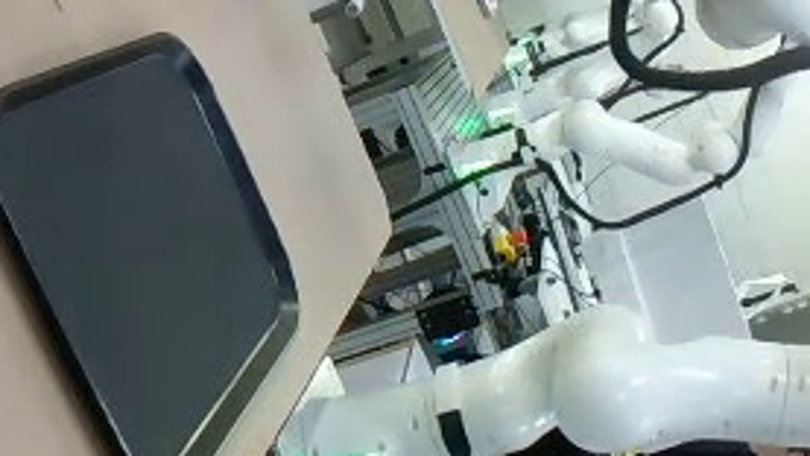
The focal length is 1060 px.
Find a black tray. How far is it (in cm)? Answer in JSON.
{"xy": [135, 220], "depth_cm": 68.5}
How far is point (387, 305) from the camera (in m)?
2.974
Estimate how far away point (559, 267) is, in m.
2.946
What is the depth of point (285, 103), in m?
1.031
